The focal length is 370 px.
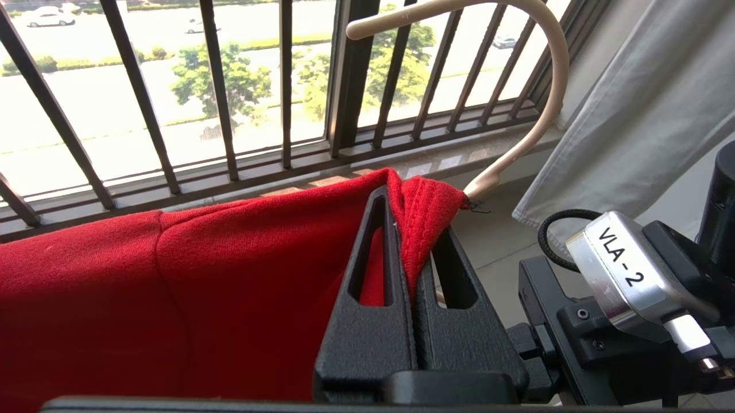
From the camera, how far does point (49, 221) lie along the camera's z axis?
725 millimetres

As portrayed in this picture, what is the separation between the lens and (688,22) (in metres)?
0.524

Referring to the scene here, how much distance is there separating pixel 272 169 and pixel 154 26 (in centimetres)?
39.3

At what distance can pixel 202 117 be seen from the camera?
77.7 centimetres

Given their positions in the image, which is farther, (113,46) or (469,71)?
(469,71)

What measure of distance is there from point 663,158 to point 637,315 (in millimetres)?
643

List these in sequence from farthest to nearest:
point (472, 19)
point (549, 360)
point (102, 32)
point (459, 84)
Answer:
point (459, 84)
point (472, 19)
point (102, 32)
point (549, 360)

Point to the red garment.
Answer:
[173, 286]

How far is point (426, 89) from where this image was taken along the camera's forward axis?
0.965 metres

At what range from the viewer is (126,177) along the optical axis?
0.811 meters

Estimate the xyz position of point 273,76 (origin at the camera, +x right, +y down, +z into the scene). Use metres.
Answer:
(-0.200, -0.287, 0.777)

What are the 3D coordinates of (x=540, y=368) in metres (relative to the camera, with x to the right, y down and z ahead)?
(0.095, 0.087, 0.207)

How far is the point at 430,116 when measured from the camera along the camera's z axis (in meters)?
1.124

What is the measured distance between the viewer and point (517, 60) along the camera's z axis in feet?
3.407

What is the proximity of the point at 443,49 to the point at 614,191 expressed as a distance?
48.4 cm

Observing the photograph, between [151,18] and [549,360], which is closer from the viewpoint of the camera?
[549,360]

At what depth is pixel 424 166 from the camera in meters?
1.097

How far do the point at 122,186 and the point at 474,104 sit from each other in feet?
3.221
